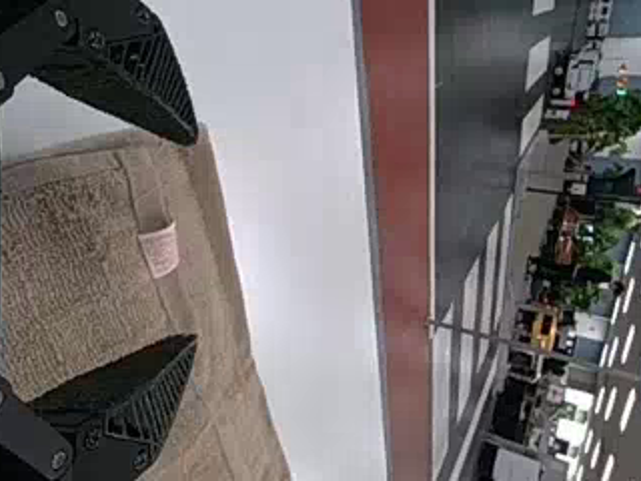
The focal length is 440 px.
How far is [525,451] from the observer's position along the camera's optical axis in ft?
24.84

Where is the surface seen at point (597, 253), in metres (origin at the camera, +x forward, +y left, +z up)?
(10.538, -7.180, -0.339)

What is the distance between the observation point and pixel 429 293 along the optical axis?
3482 mm

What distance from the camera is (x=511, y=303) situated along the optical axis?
7.46 m

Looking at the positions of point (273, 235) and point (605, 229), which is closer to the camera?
point (273, 235)

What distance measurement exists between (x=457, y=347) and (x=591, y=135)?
5.37m

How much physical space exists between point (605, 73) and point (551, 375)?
8.84 metres

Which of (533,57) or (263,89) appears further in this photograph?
(533,57)

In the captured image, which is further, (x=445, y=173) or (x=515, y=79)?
(x=515, y=79)

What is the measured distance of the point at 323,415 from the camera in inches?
17.97

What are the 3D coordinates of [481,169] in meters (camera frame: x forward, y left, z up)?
(4.225, -1.625, 0.717)

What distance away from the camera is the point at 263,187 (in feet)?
1.03

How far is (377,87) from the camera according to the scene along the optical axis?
84.59 inches

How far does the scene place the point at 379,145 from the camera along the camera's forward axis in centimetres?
228.4

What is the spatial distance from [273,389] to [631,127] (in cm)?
938.4

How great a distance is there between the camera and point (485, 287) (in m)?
5.40

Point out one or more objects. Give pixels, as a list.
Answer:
- pale label (159, 249)

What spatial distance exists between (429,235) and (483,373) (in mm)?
4322
